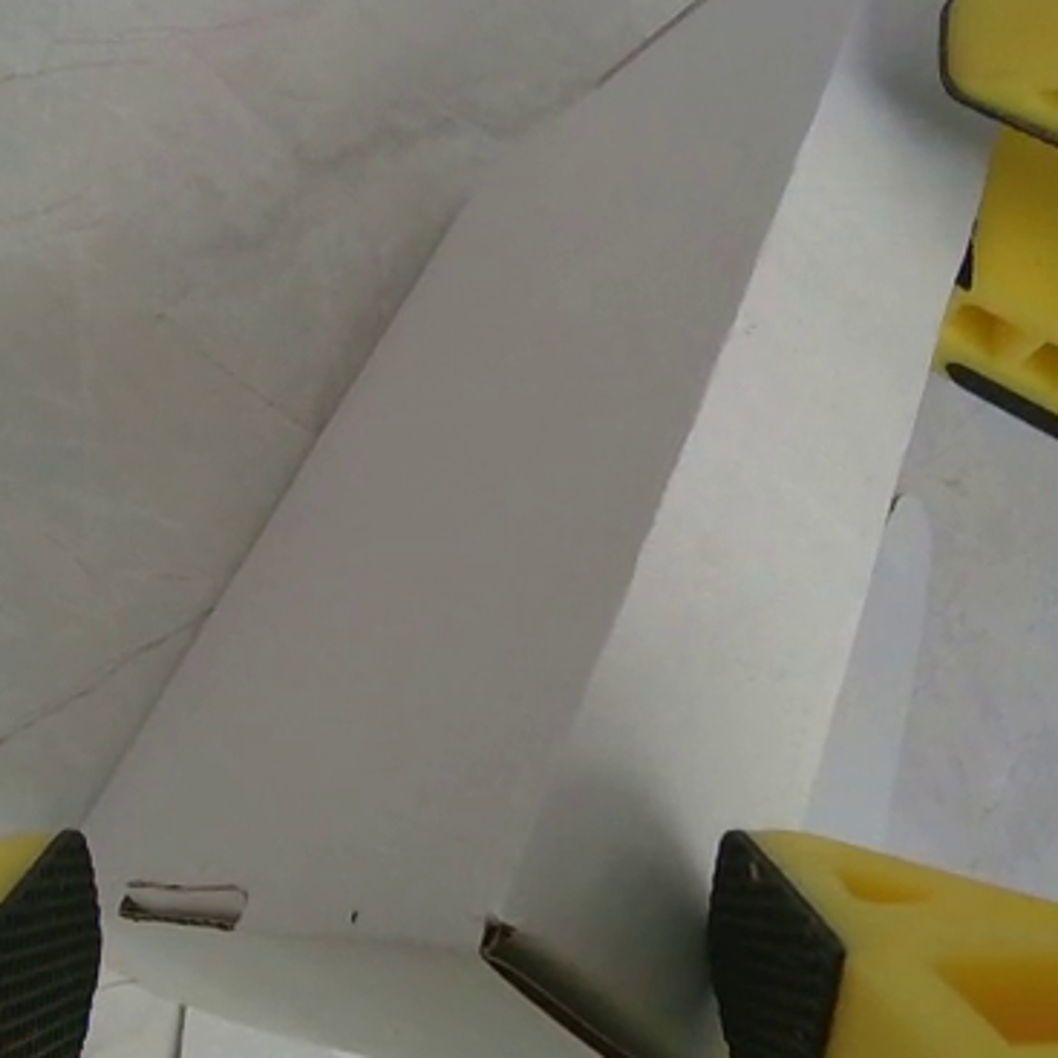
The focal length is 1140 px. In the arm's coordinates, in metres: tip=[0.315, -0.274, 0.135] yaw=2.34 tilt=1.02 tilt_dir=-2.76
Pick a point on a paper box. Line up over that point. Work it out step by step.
Paper box: at (526, 650)
Spot straight below the gripper: (361, 902)
Gap right in the image ≈ 0.017 m
Gap up in the image ≈ 0.024 m
Image right, in the arm's axes = (cos(yaw), sin(yaw)) = (cos(2.34), sin(2.34)) = (-0.696, 0.718)
Image up, in the arm's axes = (-sin(yaw), cos(yaw)) = (-0.718, -0.696)
Move = gap right × image right + gap up × image up = 0.017 × (-0.696, 0.718) + 0.024 × (-0.718, -0.696) = (-0.029, -0.004) m
Goal = tip + move = (0.315, -0.274) + (-0.029, -0.004) = (0.286, -0.278) m
Length of the move = √((-0.029)² + (-0.004)²) = 0.029 m
Lined up before moving (within 0.02 m)? 0.029 ≥ 0.02, so no
